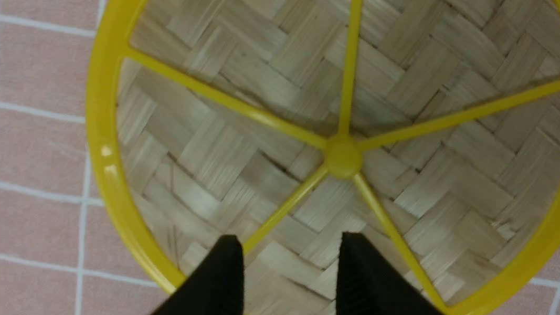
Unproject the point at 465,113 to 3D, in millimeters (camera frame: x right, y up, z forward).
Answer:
(76, 18, 195)

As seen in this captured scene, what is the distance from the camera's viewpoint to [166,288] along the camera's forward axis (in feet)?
0.742

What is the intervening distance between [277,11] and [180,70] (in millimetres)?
49

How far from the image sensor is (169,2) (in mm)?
200

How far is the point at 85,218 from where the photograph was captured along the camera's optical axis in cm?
24.5

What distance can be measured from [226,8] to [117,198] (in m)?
0.099

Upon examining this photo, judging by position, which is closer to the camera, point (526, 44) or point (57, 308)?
point (526, 44)

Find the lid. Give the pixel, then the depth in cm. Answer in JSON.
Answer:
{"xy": [413, 62], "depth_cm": 19.4}

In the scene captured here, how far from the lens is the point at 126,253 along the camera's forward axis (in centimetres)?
24.9

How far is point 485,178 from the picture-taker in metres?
0.199

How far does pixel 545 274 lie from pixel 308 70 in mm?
146

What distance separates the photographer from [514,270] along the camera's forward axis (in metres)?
0.211

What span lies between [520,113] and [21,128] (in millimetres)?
229

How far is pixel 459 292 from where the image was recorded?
0.214 meters

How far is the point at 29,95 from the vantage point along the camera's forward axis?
22.9cm

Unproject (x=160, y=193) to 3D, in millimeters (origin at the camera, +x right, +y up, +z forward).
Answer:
(-54, -17, 216)
